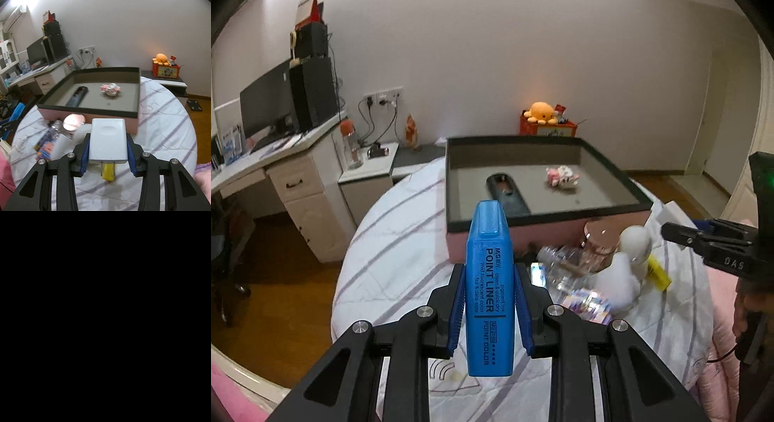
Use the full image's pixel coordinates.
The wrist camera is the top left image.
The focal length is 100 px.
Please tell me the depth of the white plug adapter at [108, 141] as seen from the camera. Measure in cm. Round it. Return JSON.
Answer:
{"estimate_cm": 10}
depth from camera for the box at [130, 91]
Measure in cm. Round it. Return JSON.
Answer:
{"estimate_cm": 31}
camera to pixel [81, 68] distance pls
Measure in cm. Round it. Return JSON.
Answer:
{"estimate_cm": 140}
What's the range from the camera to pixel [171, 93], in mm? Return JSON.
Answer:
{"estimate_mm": 276}
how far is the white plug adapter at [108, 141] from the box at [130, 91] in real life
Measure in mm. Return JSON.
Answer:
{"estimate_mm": 241}
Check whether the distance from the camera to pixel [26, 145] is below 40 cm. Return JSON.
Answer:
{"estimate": true}
